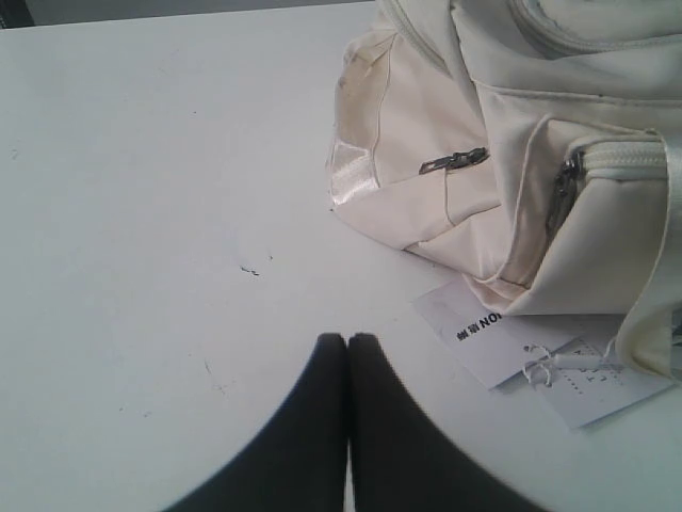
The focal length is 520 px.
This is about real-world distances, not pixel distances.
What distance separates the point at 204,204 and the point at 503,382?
9.50 inches

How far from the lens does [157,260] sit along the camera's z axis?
1.137 feet

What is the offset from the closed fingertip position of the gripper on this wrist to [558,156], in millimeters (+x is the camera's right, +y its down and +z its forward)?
(82, -61, 82)

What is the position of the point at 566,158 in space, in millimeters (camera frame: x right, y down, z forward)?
(85, -28, 198)

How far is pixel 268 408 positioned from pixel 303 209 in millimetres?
160

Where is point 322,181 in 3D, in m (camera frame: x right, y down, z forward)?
(-0.013, -0.040, 0.408)

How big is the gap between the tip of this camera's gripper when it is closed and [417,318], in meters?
0.191

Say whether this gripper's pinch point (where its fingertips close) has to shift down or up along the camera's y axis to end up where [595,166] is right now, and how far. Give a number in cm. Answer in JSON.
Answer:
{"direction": "up", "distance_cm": 5.5}

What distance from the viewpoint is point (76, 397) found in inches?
10.65

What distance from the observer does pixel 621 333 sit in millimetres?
231

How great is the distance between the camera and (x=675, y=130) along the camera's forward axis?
185 mm

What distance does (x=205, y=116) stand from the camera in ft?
1.591

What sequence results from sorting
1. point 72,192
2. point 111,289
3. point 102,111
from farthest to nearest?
point 102,111
point 72,192
point 111,289

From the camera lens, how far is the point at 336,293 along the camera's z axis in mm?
321

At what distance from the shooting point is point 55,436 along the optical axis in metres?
0.254

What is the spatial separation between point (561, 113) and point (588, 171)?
2.4cm

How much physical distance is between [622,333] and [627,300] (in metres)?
0.016

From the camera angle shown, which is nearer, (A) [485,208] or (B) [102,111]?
(A) [485,208]

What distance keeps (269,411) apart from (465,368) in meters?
0.104

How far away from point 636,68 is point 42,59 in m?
0.603

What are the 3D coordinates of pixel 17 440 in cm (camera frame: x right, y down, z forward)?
(-15.4, 9.9, 25.3)

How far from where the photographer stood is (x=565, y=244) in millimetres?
213

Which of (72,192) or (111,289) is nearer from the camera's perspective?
(111,289)

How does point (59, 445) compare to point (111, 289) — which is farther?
point (111, 289)

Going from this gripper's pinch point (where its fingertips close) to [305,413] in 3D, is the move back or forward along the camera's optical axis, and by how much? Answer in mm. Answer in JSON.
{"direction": "back", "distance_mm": 37}

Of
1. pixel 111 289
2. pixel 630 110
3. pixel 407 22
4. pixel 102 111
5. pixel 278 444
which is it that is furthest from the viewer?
pixel 102 111

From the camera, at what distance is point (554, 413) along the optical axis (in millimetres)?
258
